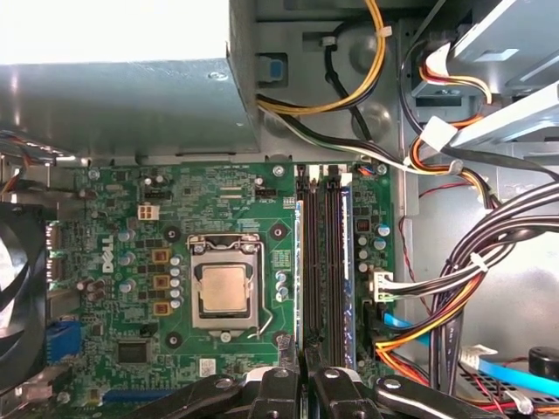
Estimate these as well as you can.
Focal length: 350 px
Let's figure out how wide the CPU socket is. 4.8 cm
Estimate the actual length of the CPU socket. 6.9 cm
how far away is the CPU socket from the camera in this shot 24.3 cm
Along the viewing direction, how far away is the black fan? 18.4 cm
